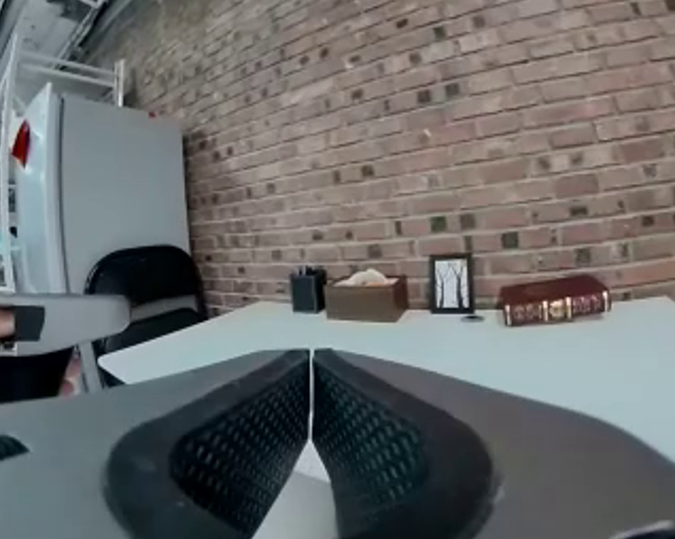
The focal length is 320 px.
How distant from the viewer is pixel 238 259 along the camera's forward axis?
4.032 ft

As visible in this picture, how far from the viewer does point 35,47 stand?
1.529 metres

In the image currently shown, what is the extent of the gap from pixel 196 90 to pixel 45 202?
806 millimetres

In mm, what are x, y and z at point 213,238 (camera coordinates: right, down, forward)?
(-513, -115, 1282)

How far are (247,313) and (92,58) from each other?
2384mm

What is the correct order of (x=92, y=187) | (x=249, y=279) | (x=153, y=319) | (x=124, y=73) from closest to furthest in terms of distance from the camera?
(x=92, y=187) < (x=153, y=319) < (x=249, y=279) < (x=124, y=73)

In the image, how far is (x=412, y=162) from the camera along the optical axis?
859 millimetres

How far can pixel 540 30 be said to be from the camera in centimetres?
61.8

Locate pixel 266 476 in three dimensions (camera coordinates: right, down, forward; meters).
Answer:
(-0.021, 0.064, 0.094)

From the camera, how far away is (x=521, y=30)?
0.640 metres

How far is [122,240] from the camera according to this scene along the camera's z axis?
98.0cm

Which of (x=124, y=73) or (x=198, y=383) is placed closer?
(x=198, y=383)

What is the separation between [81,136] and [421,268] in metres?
1.146

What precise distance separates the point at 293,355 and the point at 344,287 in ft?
2.546

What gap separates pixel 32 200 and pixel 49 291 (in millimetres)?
323

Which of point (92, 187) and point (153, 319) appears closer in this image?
point (92, 187)

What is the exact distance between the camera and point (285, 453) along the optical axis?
0.344ft

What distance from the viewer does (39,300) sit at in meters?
0.130

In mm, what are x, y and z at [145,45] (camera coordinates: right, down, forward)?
(-1096, -1218, 1353)

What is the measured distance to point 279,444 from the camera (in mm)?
100

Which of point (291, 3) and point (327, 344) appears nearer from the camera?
point (327, 344)

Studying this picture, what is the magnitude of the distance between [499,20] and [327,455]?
1.005 meters

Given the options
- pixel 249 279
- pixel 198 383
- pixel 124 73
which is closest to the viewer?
pixel 198 383
